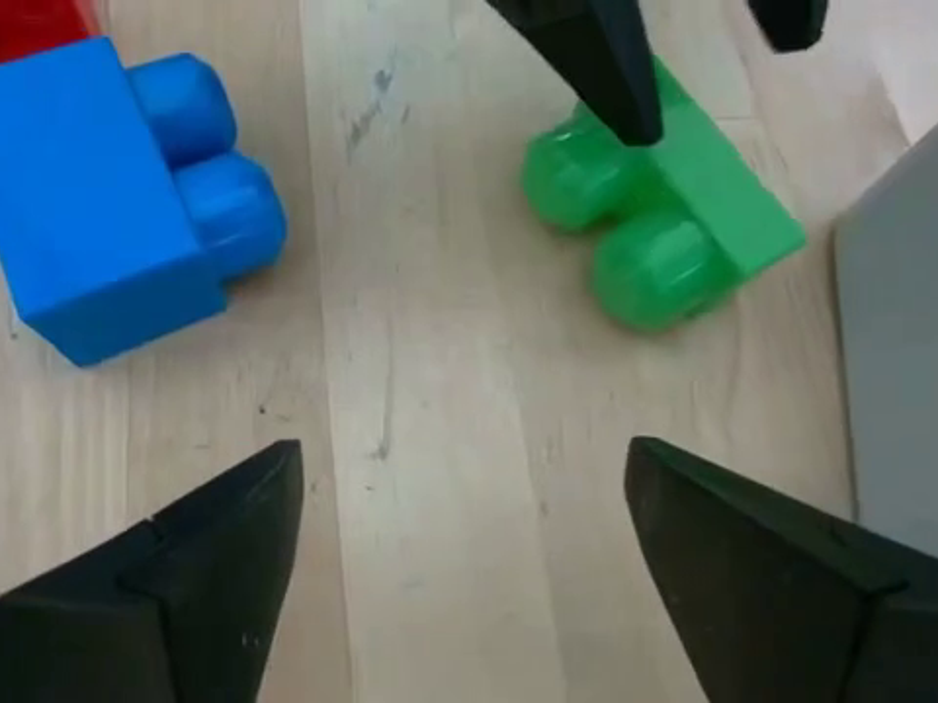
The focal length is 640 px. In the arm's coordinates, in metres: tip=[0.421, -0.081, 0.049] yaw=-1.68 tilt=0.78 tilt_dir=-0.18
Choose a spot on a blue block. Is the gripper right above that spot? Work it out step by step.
Blue block: at (127, 237)
Going straight down, the gripper lands at: (432, 508)
Offset right in the picture ~ -0.068 m
Offset up in the picture ~ 0.048 m
Picture right, in the arm's axes = (cos(yaw), sin(yaw)) = (cos(-1.68), sin(-1.68)) = (-0.109, -0.994)
Picture up, in the arm's axes = (-sin(yaw), cos(yaw)) = (0.994, -0.109)
Move = offset right * picture right + offset up * picture up = -0.068 * (-0.109, -0.994) + 0.048 * (0.994, -0.109) = (0.055, 0.062) m
New position = tip + move = (0.421, -0.081) + (0.055, 0.062) = (0.476, -0.019) m
Distance to move = sqrt(0.055**2 + 0.062**2) = 0.083 m
Lined up (within 0.02 m)? 0.083 >= 0.02, so no
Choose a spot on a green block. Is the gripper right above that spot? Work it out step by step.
Green block: at (692, 213)
Going straight down, the gripper lands at: (432, 508)
Offset right in the picture ~ 0.059 m
Offset up in the picture ~ 0.063 m
Picture right, in the arm's axes = (cos(yaw), sin(yaw)) = (cos(-1.68), sin(-1.68)) = (-0.109, -0.994)
Picture up, in the arm's axes = (-sin(yaw), cos(yaw)) = (0.994, -0.109)
Move = offset right * picture right + offset up * picture up = 0.059 * (-0.109, -0.994) + 0.063 * (0.994, -0.109) = (0.056, -0.066) m
New position = tip + move = (0.421, -0.081) + (0.056, -0.066) = (0.477, -0.147) m
Distance to move = sqrt(0.056**2 + (-0.066)**2) = 0.087 m
Lined up (within 0.02 m)? 0.087 >= 0.02, so no
